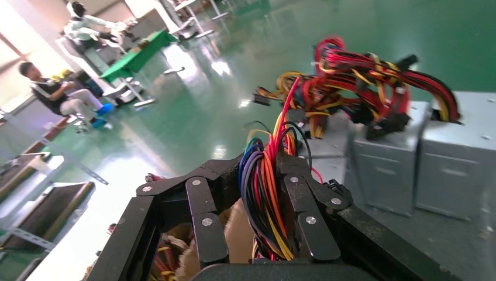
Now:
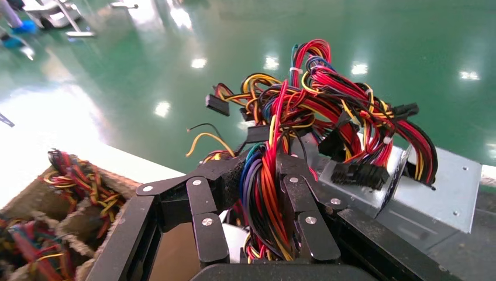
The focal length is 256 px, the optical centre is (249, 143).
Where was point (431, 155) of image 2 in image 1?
[449, 95]
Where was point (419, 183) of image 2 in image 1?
[446, 122]
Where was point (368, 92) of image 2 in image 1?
[373, 57]
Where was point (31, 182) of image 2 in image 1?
hidden
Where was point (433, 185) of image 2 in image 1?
[460, 121]
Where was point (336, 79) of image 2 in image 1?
[344, 55]
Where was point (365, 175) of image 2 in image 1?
[391, 124]
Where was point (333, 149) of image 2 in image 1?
[363, 116]
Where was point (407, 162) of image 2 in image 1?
[433, 110]
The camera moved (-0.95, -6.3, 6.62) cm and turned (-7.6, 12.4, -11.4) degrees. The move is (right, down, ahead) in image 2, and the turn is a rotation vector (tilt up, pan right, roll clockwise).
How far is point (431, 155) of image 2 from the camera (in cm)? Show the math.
Match in image 1: (449, 95)
Lens distortion: small
Without the rotation = (449, 95) rotated by (7.6, -12.4, 11.4) degrees = (383, 99)
Parallax in y = 99 − 155 = -56 px
Pixels from centre = 99 − 143 = -44 px
Depth = (focal length × move down − pixels from centre × move ahead) ÷ parallax = (256 × (-6.3) − (-44) × 6.62) ÷ (-56) = (-1612.8 − (-291.28)) ÷ (-56) = -1321.52 ÷ (-56) = 23.6 cm
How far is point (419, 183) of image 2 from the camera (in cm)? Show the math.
Match in image 1: (446, 122)
Lens distortion: small
Without the rotation = (446, 122) rotated by (7.6, -12.4, 11.4) degrees = (374, 122)
Parallax in y = 122 − 183 = -61 px
Pixels from centre = 122 − 143 = -21 px
Depth = (focal length × move down − pixels from centre × move ahead) ÷ parallax = (256 × (-6.3) − (-21) × 6.62) ÷ (-61) = (-1612.8 − (-139.02)) ÷ (-61) = -1473.78 ÷ (-61) = 24.2 cm
